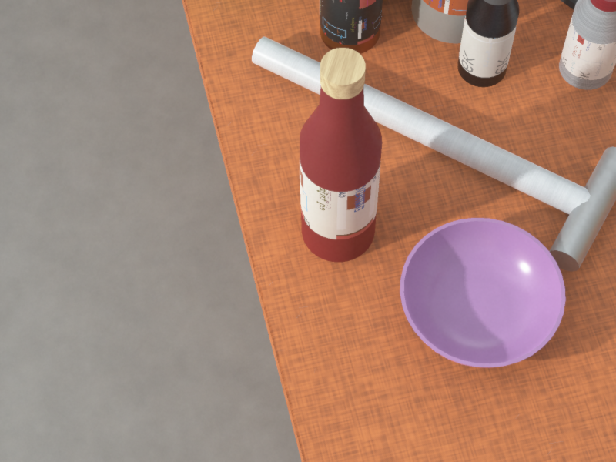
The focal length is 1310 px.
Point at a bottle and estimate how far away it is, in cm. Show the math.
Pixel: (339, 162)
Opposite edges: (299, 154), (380, 154)
Size in the image = 380 - 299 = 81 px
True size ≈ 5.8 cm
Distance from the camera = focal length × true size / size in the image = 1310 × 5.8 / 81 = 93.8 cm
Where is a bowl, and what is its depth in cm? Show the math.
Pixel: (482, 292)
Opposite edges: (400, 292), (564, 292)
Size in the image = 564 - 400 = 164 px
True size ≈ 12.6 cm
Distance from the camera = focal length × true size / size in the image = 1310 × 12.6 / 164 = 100.6 cm
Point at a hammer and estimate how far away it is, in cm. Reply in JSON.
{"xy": [476, 155], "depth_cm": 107.3}
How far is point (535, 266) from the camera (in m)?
1.030
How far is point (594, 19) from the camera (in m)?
1.056
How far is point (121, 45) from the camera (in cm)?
205.0
